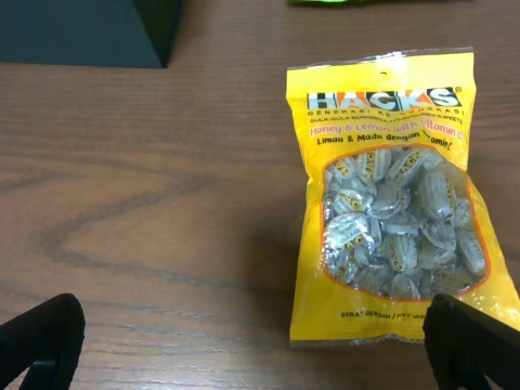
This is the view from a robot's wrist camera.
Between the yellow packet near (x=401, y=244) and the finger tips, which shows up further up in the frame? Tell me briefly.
In the frame, the yellow packet near (x=401, y=244) appears further up.

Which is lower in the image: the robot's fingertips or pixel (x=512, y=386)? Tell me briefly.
Pixel (x=512, y=386) is lower in the image.

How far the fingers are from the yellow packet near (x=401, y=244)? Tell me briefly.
11cm from the fingertips.

